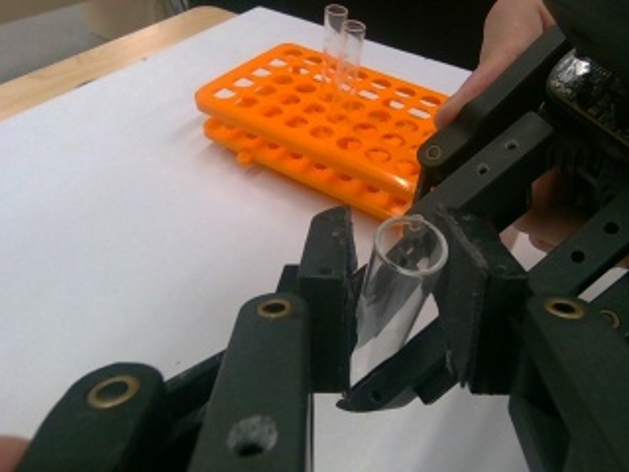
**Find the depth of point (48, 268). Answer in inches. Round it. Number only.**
11

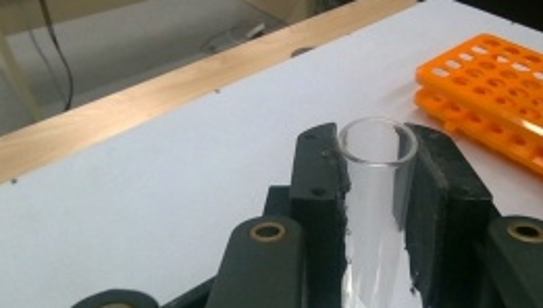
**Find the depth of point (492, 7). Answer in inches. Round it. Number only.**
47

